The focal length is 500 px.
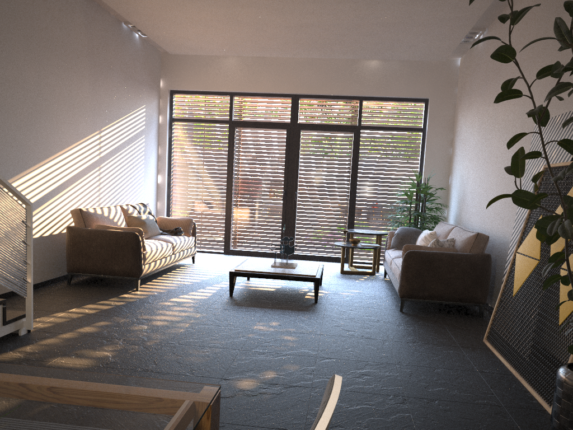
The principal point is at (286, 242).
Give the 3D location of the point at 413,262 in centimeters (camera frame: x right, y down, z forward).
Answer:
(136, 21, 531)

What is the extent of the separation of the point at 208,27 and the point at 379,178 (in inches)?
149

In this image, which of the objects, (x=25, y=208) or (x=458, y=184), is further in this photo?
(x=458, y=184)

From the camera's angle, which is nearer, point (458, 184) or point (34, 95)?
point (34, 95)

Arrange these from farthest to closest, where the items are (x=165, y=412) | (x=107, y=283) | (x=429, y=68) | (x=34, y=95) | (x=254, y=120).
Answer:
(x=254, y=120), (x=429, y=68), (x=107, y=283), (x=34, y=95), (x=165, y=412)

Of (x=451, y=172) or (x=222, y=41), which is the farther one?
(x=451, y=172)

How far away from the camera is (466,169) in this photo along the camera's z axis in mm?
7304

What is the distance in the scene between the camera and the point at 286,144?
346 inches

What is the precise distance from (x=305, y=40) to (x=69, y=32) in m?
3.16

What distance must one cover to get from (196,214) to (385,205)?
11.3 feet

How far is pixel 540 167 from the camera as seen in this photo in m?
4.39

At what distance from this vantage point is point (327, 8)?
19.3 feet

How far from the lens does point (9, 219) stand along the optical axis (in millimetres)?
3634

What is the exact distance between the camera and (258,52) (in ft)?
26.3

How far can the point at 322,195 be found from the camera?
8.88 metres

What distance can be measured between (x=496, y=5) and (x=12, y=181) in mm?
5768

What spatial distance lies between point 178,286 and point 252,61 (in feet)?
14.8

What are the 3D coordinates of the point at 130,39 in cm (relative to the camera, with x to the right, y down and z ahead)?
(-237, -308, 753)

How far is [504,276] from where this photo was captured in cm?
485

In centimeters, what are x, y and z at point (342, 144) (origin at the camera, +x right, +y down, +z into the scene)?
(99, -173, 874)

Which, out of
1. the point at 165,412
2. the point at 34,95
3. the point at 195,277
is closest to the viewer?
the point at 165,412

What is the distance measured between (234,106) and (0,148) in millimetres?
4689

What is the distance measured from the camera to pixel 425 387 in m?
3.33
